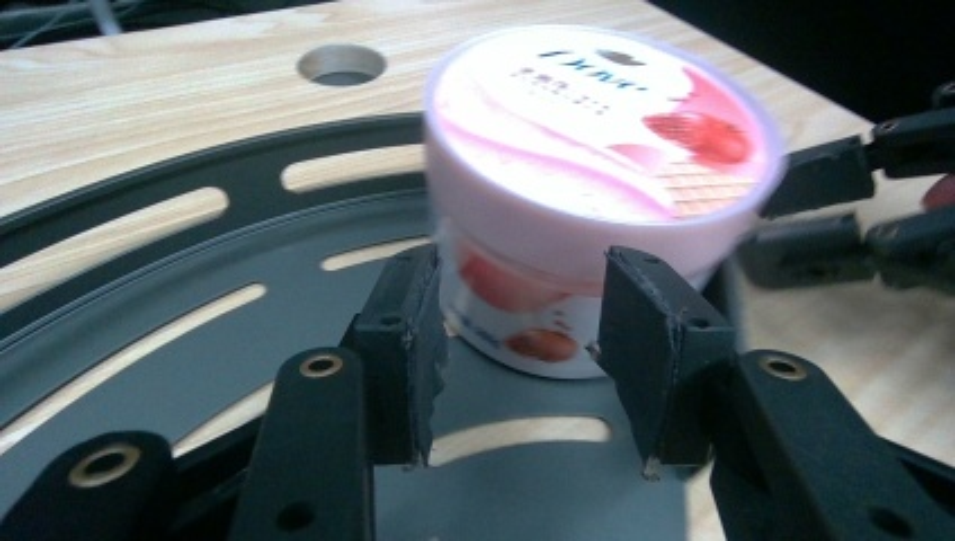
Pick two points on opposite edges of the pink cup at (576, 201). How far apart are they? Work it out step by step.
Actual size ~ 8.0 cm
Edges: (433, 201), (764, 201)
Size in pixels = 764 - 433 = 331 px
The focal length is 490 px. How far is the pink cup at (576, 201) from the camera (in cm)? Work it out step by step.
Distance = focal length * actual size / size in pixels = 490 * 8.0 / 331 = 11.8 cm
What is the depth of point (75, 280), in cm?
15.6
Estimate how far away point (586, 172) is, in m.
0.11
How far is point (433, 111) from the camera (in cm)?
12.5
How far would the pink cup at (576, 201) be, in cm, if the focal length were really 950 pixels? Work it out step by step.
Distance = focal length * actual size / size in pixels = 950 * 8.0 / 331 = 23.0 cm
